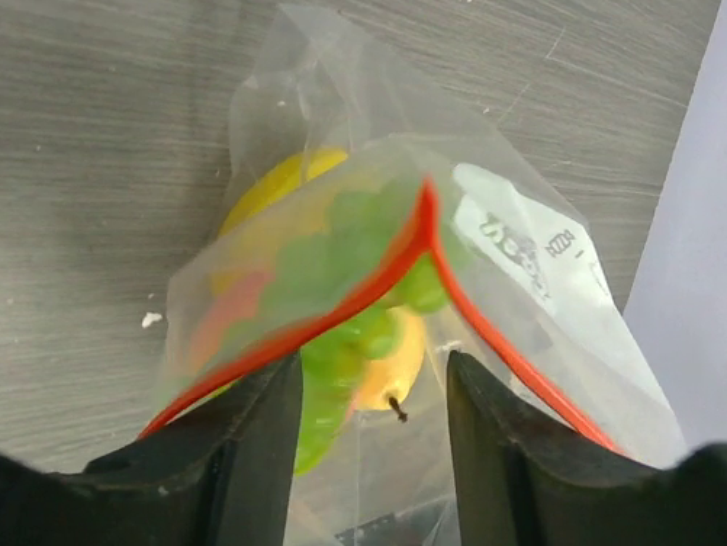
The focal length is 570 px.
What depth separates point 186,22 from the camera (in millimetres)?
263

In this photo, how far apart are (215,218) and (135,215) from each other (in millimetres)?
40

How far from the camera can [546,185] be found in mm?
457

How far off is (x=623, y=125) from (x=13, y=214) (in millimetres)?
473

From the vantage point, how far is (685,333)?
2.027 ft

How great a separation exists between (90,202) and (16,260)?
40 mm

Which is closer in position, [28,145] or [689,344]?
[28,145]

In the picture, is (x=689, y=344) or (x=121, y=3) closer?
(x=121, y=3)

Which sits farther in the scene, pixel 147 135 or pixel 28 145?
pixel 147 135

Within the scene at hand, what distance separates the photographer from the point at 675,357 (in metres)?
0.626

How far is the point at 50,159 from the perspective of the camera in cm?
24.7

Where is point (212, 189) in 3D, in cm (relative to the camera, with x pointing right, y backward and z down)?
(-7.7, -29.4, -4.2)

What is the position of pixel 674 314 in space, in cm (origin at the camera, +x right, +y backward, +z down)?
(35.1, -62.7, 4.7)

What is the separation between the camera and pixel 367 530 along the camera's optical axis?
0.457 m

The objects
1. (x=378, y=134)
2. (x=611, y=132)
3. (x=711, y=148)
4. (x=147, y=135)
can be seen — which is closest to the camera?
(x=147, y=135)

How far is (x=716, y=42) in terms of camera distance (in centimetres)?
56.0

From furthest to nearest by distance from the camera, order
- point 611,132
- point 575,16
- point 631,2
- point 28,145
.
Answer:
point 611,132 → point 631,2 → point 575,16 → point 28,145

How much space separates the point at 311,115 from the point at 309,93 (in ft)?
0.037

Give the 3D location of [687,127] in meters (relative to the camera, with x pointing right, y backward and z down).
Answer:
(0.333, -0.578, -0.150)

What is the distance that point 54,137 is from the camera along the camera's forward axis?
245 millimetres

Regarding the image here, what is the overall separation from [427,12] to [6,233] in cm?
25.3

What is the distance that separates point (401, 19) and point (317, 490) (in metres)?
0.318

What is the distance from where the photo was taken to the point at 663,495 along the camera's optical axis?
41 millimetres
